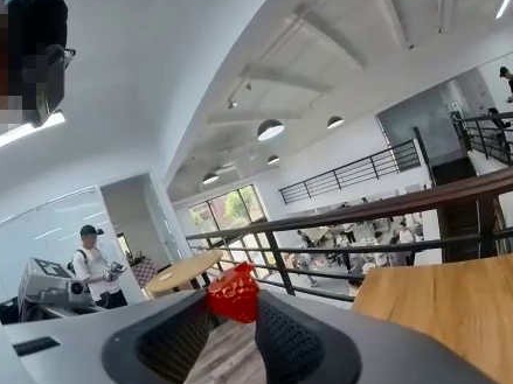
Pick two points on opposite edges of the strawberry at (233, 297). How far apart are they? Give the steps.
Physical size ≈ 3.6 cm
Edges: (233, 267), (233, 320)
Size in the image = 320 - 267 = 53 px
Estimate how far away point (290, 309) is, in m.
0.081
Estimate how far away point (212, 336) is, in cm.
122.9
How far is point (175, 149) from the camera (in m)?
1.401
